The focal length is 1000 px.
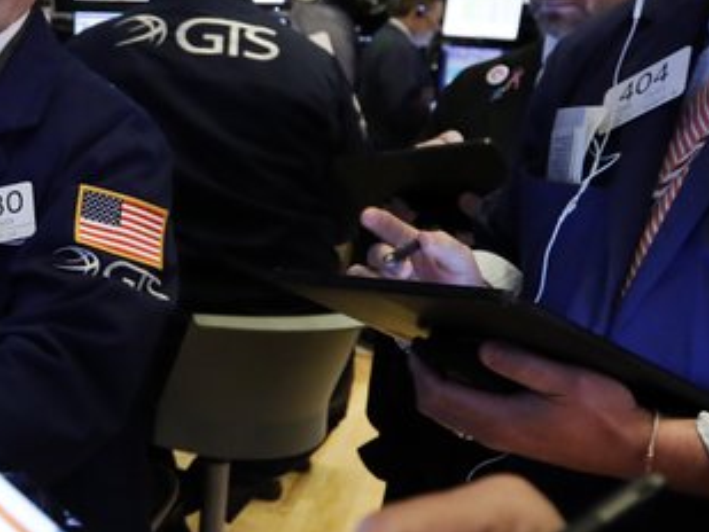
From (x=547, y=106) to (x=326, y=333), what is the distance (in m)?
0.71

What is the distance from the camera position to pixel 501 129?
266 centimetres

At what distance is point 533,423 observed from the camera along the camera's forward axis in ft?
3.30

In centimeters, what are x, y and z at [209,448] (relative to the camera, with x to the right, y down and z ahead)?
(-30, 38, 206)

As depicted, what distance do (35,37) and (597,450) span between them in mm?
916

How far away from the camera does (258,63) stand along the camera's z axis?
227 cm

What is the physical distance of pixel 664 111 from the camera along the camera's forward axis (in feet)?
4.15

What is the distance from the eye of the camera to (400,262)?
1368 mm

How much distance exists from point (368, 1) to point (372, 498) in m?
4.33

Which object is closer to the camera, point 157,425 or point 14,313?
point 14,313

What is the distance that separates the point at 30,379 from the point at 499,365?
1.68ft

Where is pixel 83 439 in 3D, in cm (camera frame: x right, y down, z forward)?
(-32, 20, 115)

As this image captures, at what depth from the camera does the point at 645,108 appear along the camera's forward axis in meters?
1.27

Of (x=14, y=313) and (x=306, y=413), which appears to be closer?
(x=14, y=313)

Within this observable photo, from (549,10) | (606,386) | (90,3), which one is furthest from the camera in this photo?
(90,3)

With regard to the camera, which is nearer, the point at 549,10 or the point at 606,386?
the point at 606,386

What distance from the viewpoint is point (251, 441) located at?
6.79 ft

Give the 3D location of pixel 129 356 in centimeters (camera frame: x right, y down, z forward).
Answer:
(-28, 11, 120)

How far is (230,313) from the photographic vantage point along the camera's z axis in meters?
2.22

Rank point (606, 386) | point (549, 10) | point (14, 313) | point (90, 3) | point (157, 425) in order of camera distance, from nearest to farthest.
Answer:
1. point (606, 386)
2. point (14, 313)
3. point (157, 425)
4. point (549, 10)
5. point (90, 3)

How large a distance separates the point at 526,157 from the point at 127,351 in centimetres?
67

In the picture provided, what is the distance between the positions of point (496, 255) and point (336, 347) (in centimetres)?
65

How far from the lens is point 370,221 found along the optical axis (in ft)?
4.18
